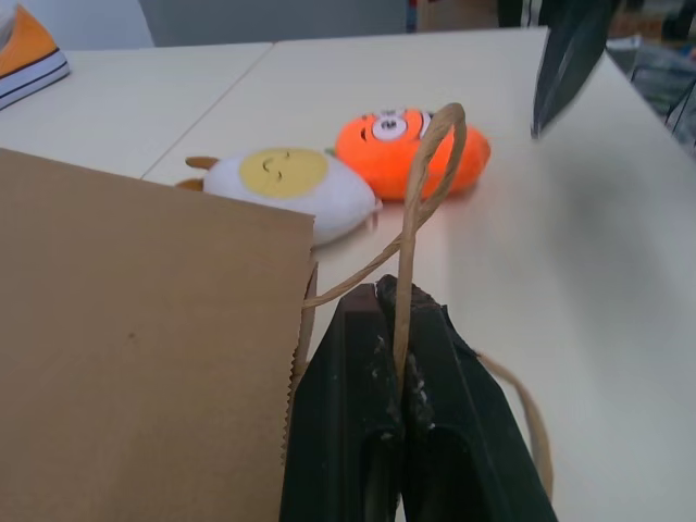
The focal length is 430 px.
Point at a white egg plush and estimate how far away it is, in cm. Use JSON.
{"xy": [300, 179], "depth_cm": 23.2}
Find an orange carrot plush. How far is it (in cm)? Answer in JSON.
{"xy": [377, 144], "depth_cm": 25.2}
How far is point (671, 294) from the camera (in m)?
0.196
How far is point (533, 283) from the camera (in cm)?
21.0
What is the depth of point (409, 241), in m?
0.075
